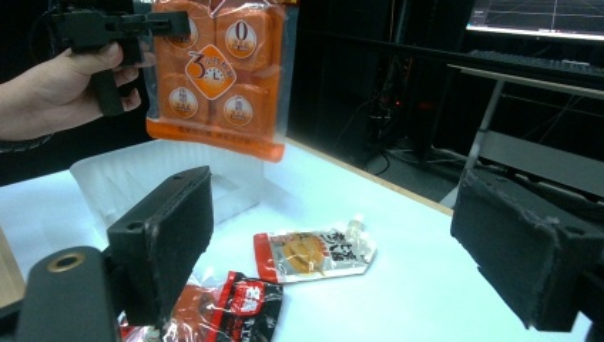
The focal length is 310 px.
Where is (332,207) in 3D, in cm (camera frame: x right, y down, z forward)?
(5.3, 6.0, 51.4)

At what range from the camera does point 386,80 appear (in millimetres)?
1978

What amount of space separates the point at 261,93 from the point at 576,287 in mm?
326

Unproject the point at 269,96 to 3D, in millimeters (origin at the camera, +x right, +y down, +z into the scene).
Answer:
(-35, -87, 357)

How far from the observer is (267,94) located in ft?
1.165

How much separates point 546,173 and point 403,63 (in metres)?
1.046

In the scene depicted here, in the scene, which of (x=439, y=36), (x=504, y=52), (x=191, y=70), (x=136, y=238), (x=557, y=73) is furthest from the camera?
(x=439, y=36)

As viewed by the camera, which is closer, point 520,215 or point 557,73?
point 520,215

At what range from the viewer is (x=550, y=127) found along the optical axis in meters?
1.520

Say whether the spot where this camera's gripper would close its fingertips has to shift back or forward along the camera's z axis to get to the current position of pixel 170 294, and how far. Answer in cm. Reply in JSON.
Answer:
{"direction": "back", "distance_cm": 4.1}

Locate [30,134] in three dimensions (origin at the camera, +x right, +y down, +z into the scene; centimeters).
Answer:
(-30.3, -4.1, 34.4)

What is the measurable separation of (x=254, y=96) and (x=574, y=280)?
12.94 inches

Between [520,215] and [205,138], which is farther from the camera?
[205,138]

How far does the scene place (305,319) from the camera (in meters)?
0.330

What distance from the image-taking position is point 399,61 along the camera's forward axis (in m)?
2.015

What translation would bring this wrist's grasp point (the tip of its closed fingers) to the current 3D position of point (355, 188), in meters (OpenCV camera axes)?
(0.092, 0.024, 0.457)

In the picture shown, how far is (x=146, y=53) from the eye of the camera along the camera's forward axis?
1.147 ft

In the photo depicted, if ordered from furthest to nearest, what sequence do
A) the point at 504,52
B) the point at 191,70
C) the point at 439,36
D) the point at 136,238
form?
the point at 439,36
the point at 504,52
the point at 191,70
the point at 136,238

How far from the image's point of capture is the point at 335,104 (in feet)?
5.315

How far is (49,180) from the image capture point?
52.3 centimetres

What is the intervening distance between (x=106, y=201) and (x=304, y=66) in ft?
4.075

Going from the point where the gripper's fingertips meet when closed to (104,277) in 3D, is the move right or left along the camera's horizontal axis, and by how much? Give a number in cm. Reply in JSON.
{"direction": "left", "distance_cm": 4.4}

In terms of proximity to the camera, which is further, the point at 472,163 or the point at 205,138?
the point at 472,163

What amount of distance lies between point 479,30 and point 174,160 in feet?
4.986

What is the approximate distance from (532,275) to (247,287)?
0.319 metres

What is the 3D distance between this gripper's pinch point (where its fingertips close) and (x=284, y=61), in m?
0.281

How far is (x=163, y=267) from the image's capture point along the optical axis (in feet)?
0.219
